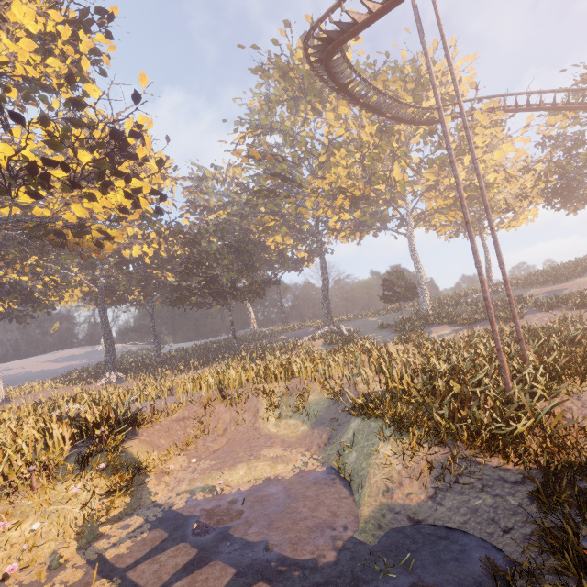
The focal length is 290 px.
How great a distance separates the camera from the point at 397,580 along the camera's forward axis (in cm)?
493

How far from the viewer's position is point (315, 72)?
2073 centimetres

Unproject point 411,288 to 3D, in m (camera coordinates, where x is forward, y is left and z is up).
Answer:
(37.78, -15.17, 0.65)

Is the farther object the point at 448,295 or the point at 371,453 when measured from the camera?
the point at 448,295

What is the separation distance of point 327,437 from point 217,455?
4156mm

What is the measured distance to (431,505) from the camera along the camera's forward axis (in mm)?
6414

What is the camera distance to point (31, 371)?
62.2 meters

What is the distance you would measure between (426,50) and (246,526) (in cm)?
1526

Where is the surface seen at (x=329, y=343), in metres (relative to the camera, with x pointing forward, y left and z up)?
(33.53, -4.14, -5.71)

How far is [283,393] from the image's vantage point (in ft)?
46.9

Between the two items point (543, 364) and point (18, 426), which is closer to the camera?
point (543, 364)

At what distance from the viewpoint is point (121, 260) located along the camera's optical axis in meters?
40.3

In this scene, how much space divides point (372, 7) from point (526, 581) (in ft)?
62.1

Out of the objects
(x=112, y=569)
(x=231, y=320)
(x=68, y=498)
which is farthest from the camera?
(x=231, y=320)

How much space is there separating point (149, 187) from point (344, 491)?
19.8m

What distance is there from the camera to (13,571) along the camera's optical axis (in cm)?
636

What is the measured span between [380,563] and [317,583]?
118cm

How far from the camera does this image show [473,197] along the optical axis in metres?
40.0

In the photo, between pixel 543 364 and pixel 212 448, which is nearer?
pixel 543 364

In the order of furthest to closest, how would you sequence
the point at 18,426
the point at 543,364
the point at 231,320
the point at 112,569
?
1. the point at 231,320
2. the point at 18,426
3. the point at 543,364
4. the point at 112,569

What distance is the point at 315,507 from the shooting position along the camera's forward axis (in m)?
7.29

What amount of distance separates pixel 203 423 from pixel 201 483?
4.08 meters

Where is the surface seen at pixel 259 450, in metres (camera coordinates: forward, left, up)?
(10.73, 1.26, -5.75)
